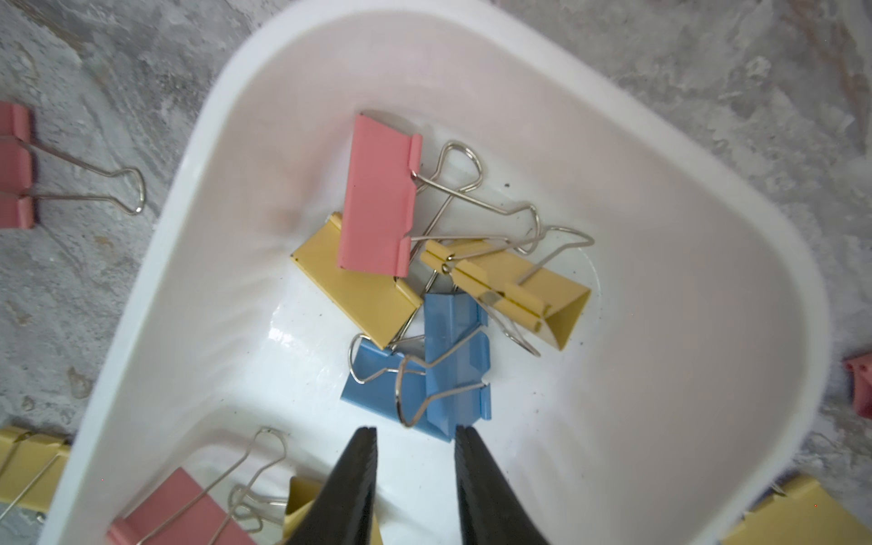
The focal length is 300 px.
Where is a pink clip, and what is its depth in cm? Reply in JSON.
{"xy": [386, 152], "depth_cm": 10.5}
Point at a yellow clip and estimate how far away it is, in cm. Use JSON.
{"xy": [377, 299], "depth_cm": 11.9}
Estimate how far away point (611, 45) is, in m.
0.118
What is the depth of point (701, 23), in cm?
11.5
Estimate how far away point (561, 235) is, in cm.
12.9
